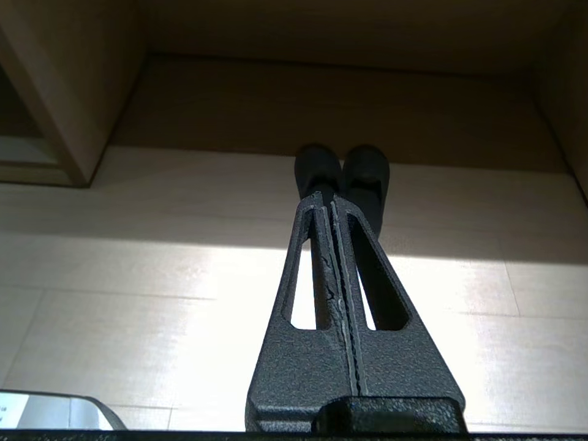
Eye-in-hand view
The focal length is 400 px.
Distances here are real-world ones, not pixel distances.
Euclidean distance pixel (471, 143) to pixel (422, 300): 48.9 cm
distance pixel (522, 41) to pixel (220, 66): 86.7 cm
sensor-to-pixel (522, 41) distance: 109.8 cm
